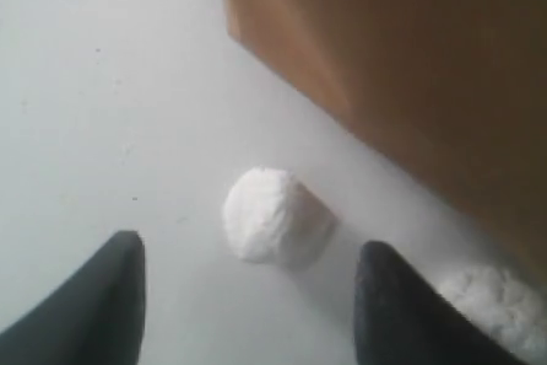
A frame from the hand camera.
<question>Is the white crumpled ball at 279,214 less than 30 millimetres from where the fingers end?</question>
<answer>Yep</answer>
